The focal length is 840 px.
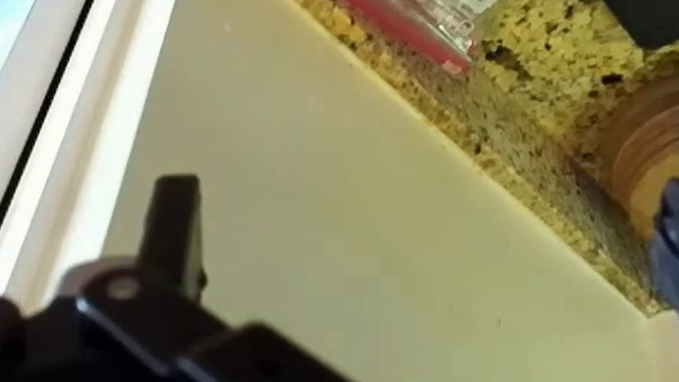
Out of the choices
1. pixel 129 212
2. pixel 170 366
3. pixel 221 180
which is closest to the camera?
pixel 170 366

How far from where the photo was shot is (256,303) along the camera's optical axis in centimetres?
45.6

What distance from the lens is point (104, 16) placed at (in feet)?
1.829

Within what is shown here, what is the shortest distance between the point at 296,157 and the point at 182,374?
1.483 feet

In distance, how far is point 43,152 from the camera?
1.616 feet

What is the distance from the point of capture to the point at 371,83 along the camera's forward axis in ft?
2.166

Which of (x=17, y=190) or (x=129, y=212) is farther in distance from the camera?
(x=17, y=190)

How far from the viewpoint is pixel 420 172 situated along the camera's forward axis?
26.05 inches

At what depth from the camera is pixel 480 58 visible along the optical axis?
2.544 ft

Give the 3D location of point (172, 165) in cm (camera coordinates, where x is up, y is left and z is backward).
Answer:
(1.4, 9.0, -44.8)

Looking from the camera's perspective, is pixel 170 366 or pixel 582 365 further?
pixel 582 365

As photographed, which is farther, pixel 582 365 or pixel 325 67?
pixel 582 365

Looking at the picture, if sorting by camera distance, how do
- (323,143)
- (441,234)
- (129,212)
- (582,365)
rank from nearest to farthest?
(129,212) → (323,143) → (441,234) → (582,365)

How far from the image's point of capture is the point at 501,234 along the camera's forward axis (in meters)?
0.723

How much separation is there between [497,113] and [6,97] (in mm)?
422

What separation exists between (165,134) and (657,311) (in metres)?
0.611

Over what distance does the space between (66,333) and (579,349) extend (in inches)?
26.99

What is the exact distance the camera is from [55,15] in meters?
0.622

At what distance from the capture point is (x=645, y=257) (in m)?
0.882

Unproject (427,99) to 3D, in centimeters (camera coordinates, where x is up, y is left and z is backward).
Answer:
(7.4, -7.0, -68.2)

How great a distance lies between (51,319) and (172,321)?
0.020 m

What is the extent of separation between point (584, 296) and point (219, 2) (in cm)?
44.9

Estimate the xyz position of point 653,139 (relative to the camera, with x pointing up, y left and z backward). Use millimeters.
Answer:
(45, -269, -750)
